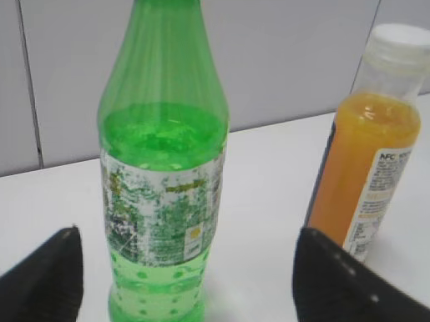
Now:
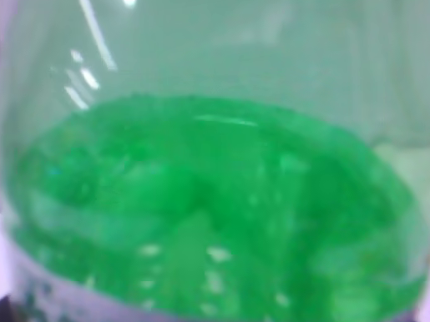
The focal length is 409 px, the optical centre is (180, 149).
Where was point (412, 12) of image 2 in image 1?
[324, 13]
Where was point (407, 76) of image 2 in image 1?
[323, 59]
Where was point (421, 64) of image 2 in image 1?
[333, 50]
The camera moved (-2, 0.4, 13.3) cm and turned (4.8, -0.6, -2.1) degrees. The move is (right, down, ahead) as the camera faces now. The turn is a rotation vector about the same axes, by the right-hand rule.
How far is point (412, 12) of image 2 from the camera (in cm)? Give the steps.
In image 1: (324, 13)
Lens distortion: small
Corrected for the turn = (324, 13) rotated by (-4.8, 0.6, 2.1) degrees = (330, 55)
Parallax in x = 330 - 412 = -82 px
Pixels from centre = 330 - 180 = 150 px
Depth = (focal length * move right - pixels from centre * move ahead) / parallax = (409 * (-2) - 150 * 13.3) / (-82) = (-818 - 1995) / (-82) = -2813 / (-82) = 34.3 cm
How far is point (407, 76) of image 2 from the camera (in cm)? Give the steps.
In image 1: (323, 59)
Lens distortion: small
Corrected for the turn = (323, 59) rotated by (-4.8, 0.6, 2.1) degrees = (328, 99)
Parallax in x = 328 - 407 = -79 px
Pixels from centre = 328 - 180 = 148 px
Depth = (focal length * move right - pixels from centre * move ahead) / parallax = (409 * (-2) - 148 * 13.3) / (-79) = (-818 - 1968.4) / (-79) = -2786.4 / (-79) = 35.3 cm
